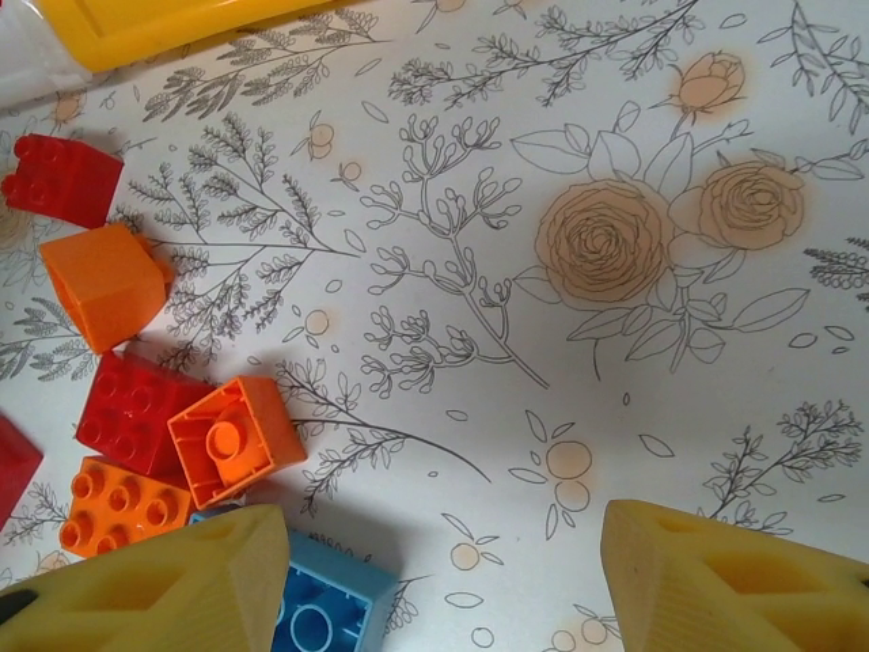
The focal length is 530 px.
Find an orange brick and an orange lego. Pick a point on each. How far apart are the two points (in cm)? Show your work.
Orange brick: pixel (122, 508), depth: about 17.1 cm
Orange lego: pixel (234, 438), depth: about 16.8 cm
Gap in the image plane: about 4.5 cm
Depth gap = 17.1 - 16.8 = 0.3 cm
Straight-line distance = sqrt(gap in the image plane^2 + depth gap^2) = sqrt(4.5^2 + 0.3^2) = 4.5 cm
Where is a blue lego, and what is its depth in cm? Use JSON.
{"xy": [336, 605], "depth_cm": 15.0}
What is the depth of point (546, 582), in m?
0.150
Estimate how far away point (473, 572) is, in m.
0.156
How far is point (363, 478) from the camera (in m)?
0.171
